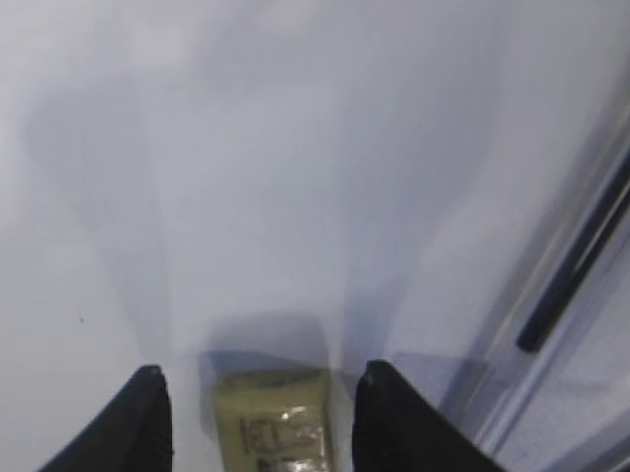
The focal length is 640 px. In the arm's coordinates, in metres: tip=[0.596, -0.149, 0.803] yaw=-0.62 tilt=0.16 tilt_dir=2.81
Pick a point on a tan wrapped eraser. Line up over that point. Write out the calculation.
Tan wrapped eraser: at (279, 451)
Where the gripper would land: (260, 367)
Gap right in the picture ≈ 0.004 m
Gap up in the picture ≈ -0.013 m
Picture right, in the arm's axes = (cos(yaw), sin(yaw)) = (cos(-0.62), sin(-0.62)) = (0.814, -0.581)
Picture up, in the arm's axes = (-sin(yaw), cos(yaw)) = (0.581, 0.814)
Move = gap right · picture right + gap up · picture up = 0.004 · (0.814, -0.581) + (-0.013) · (0.581, 0.814) = (-0.004, -0.013) m
Goal = tip + move = (0.596, -0.149) + (-0.004, -0.013) = (0.592, -0.162) m
Distance to move = √((-0.004)² + (-0.013)²) = 0.014 m
Lined up before the move (within 0.02 m)? 0.014 < 0.02, so yes
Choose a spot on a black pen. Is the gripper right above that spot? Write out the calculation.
Black pen: at (594, 239)
Where the gripper would land: (260, 367)
Gap right in the picture ≈ 0.057 m
Gap up in the picture ≈ 0.029 m
Picture right, in the arm's axes = (cos(yaw), sin(yaw)) = (cos(-0.62), sin(-0.62)) = (0.814, -0.581)
Picture up, in the arm's axes = (-sin(yaw), cos(yaw)) = (0.581, 0.814)
Move = gap right · picture right + gap up · picture up = 0.057 · (0.814, -0.581) + 0.029 · (0.581, 0.814) = (0.063, -0.010) m
Goal = tip + move = (0.596, -0.149) + (0.063, -0.010) = (0.659, -0.159) m
Distance to move = √(0.063² + (-0.010)²) = 0.064 m
Lined up (within 0.02 m)? 0.064 ≥ 0.02, so no
